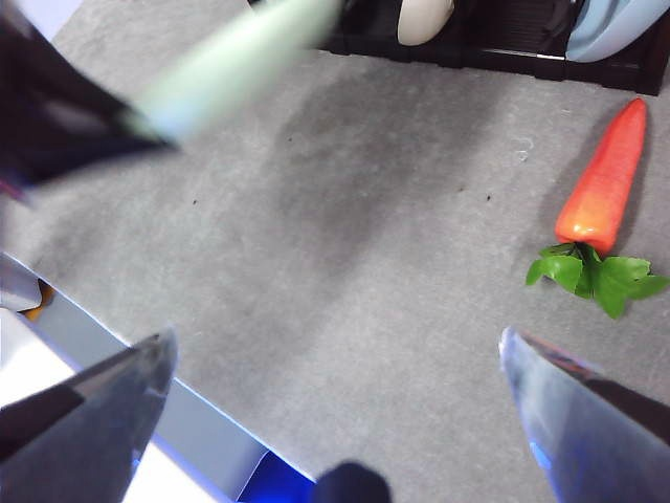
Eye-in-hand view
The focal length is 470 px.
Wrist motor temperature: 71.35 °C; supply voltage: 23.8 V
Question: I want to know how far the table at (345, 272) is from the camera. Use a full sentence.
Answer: The table at (345, 272) is at a depth of 41 centimeters.

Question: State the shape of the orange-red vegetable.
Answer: Long and tapered, like a cone

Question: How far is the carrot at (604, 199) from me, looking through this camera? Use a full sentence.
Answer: From where the picture was taken, the carrot at (604, 199) is about 32 centimeters away.

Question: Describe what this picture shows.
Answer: A toy-like carrot with green leaves lies on a grey surface below a black rack holding pale items, with blurry gripper parts at the edges of the view.

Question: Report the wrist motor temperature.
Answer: The wrist motor temperature is 71.35 °C.

